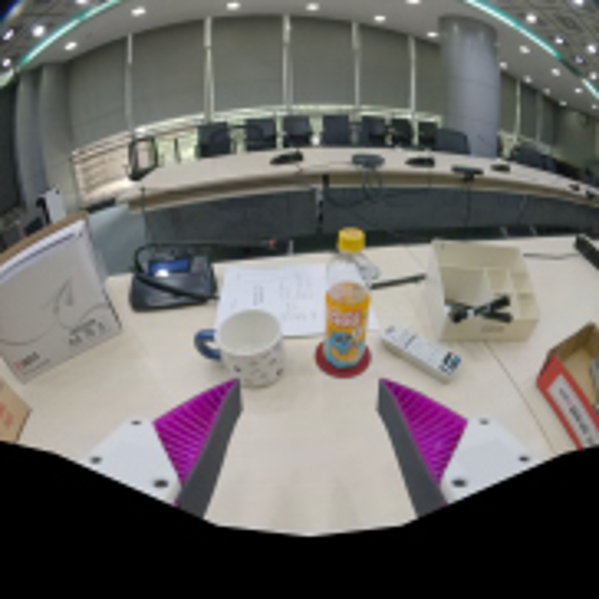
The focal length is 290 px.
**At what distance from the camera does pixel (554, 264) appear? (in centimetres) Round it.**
63 cm

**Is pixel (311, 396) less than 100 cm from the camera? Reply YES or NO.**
YES

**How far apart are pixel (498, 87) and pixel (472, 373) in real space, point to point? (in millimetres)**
4700 mm

